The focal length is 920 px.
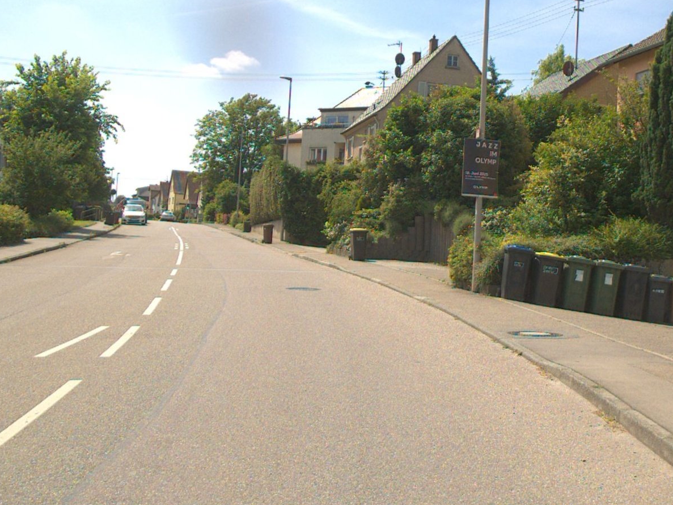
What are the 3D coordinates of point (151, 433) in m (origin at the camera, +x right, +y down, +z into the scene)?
(-1.39, 1.31, 7.11)

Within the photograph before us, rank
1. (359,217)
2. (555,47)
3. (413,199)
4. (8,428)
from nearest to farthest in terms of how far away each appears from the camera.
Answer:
(8,428)
(413,199)
(359,217)
(555,47)

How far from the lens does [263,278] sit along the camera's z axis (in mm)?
24651

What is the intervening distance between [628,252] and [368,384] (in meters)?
11.6

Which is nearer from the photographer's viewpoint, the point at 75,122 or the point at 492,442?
the point at 492,442

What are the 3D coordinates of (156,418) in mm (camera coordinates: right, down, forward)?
(-1474, 1297, 7725)

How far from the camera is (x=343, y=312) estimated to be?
16.4m

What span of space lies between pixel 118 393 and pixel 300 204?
40.8 m

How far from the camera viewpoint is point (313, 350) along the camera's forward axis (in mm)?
11501

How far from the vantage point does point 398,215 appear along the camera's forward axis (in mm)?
33641

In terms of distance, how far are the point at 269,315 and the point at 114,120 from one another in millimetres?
39768

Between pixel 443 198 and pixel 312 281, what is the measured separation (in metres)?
9.89

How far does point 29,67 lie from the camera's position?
5262 cm

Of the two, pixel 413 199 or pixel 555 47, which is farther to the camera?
pixel 555 47

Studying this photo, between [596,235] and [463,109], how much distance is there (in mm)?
14191

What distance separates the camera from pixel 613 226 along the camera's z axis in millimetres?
19821

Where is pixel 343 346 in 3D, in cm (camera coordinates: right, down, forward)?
(10, 116, 1191)

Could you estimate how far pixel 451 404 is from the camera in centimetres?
818

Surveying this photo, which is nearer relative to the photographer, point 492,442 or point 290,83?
point 492,442

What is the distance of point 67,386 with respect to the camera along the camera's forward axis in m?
8.96

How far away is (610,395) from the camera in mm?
7880

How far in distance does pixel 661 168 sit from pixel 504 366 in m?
10.5

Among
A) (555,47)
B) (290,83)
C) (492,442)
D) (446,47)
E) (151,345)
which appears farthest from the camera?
(555,47)
